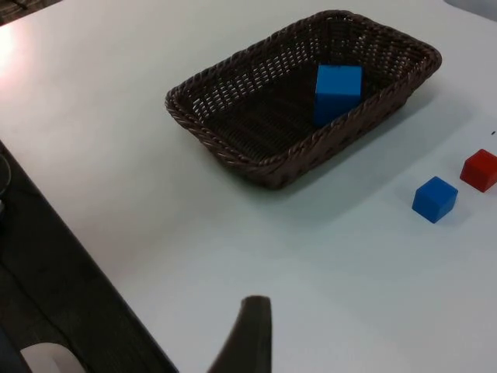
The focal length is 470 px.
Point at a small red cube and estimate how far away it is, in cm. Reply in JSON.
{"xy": [481, 168], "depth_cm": 48.9}
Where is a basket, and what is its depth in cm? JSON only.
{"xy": [226, 151], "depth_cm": 47.5}
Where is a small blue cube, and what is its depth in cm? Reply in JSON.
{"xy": [435, 199], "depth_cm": 46.6}
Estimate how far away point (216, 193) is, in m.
0.529
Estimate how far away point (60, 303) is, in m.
1.345
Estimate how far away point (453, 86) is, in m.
0.622
